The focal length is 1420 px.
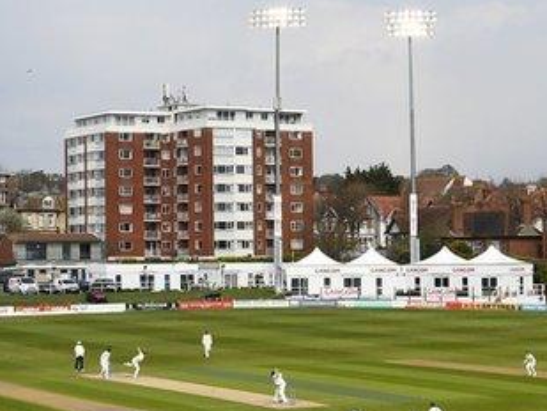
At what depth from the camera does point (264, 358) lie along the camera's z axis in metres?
59.3

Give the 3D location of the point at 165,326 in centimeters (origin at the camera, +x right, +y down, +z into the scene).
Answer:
(-581, 653, 7646)

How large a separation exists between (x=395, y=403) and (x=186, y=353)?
21.7m

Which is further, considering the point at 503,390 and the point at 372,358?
the point at 372,358

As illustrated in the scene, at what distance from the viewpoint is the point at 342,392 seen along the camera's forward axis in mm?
44864

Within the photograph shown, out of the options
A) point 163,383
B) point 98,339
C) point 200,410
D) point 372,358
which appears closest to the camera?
point 200,410

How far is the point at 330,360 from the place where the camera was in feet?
190

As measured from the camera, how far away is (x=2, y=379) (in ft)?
165

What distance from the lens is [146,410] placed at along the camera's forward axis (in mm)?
40088

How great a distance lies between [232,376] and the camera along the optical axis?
5113 centimetres

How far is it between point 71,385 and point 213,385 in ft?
15.7

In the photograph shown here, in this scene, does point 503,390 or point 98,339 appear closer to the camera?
point 503,390

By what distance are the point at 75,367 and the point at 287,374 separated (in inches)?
344

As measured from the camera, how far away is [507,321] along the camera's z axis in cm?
7923

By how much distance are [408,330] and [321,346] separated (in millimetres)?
9876

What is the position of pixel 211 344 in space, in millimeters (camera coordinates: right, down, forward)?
(-2795, 6270, 64095)

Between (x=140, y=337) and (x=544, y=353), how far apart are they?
67.8ft

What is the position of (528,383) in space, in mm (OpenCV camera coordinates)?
(8497, 5932, 47423)

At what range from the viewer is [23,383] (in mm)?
48631

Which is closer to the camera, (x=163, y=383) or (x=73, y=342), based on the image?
(x=163, y=383)

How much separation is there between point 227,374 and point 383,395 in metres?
9.74

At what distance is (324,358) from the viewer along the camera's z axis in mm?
58804

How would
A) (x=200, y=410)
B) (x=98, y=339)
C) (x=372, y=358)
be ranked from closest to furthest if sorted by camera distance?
(x=200, y=410) → (x=372, y=358) → (x=98, y=339)
